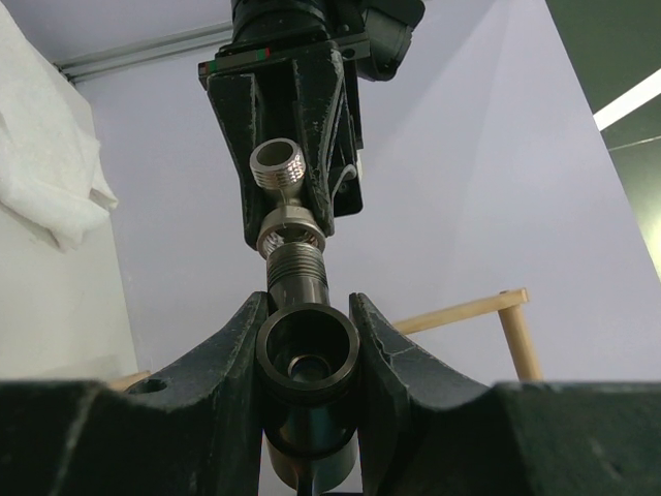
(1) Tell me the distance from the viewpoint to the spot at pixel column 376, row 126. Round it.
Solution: Close to 85 centimeters.
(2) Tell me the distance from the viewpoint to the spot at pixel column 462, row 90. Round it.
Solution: Close to 87 centimeters.
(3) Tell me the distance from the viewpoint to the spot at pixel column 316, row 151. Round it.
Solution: Close to 18 centimeters.
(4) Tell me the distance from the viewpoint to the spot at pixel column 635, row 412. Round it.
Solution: Close to 3 centimeters.
